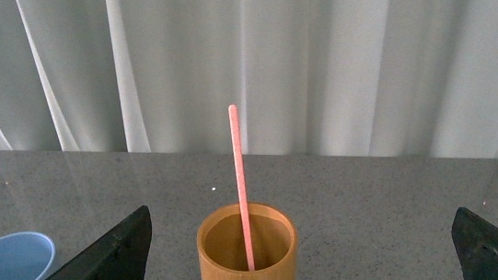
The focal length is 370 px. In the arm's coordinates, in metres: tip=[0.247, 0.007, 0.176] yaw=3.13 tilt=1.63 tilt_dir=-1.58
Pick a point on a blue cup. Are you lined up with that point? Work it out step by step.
Blue cup: pixel (9, 265)
Spot straight below the gripper: below the picture
Gap right in the picture ≈ -0.255 m
Gap up in the picture ≈ 0.172 m
Picture right, in the arm's axes = (cos(yaw), sin(yaw)) = (cos(3.13), sin(3.13)) = (-1.000, 0.012)
Picture up, in the arm's axes = (-sin(yaw), cos(yaw)) = (-0.012, -1.000)
Move = gap right · picture right + gap up · picture up = -0.255 · (-1.000, 0.012) + 0.172 · (-0.012, -1.000) = (0.253, -0.175) m
New position = tip + move = (0.247, 0.007) + (0.253, -0.175) = (0.500, -0.168) m
Distance to move = √(0.253² + (-0.175)²) = 0.308 m
Lined up (within 0.02 m)? 0.308 ≥ 0.02, so no
